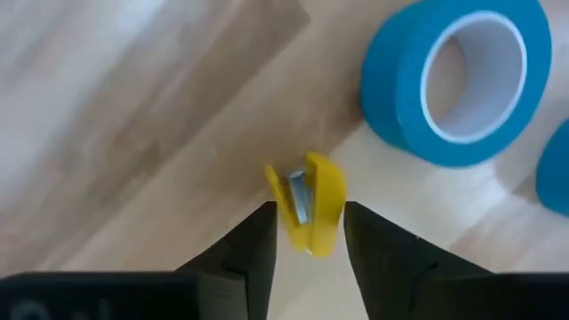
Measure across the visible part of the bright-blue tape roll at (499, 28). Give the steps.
Real span: about 6.4 cm
Edges: (362, 83), (545, 83)
Apparent span = 545 - 362 = 183 px
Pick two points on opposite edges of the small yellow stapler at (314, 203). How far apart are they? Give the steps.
Real span: about 3.1 cm
Edges: (303, 172), (331, 252)
Apparent span = sqrt((331 - 303)^2 + (252 - 172)^2) = 85 px
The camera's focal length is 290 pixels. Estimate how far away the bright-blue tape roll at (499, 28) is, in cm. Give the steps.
Distance from the camera = focal length * real span / apparent span = 290 * 6.4 / 183 = 10.1 cm
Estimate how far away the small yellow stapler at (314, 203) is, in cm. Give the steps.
Distance from the camera = focal length * real span / apparent span = 290 * 3.1 / 85 = 10.6 cm
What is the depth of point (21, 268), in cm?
10.3
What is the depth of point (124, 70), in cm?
9.2
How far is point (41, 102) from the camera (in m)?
0.089
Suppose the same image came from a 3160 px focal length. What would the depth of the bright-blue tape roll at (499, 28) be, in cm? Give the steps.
Distance from the camera = focal length * real span / apparent span = 3160 * 6.4 / 183 = 110.5 cm
